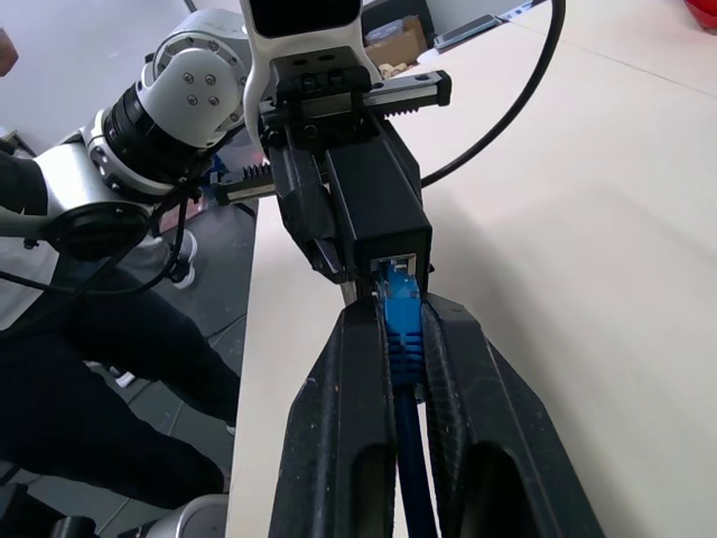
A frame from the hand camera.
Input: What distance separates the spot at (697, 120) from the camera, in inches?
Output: I'd estimate 12.1 in.
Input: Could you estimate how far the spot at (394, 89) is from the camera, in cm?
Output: The depth is 15.6 cm.
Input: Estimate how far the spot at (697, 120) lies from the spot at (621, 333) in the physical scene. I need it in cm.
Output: Around 19.9 cm.
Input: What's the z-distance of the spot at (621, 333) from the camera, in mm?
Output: 214 mm.
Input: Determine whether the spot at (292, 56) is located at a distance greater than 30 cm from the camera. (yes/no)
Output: No
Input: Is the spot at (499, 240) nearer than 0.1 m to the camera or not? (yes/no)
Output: No
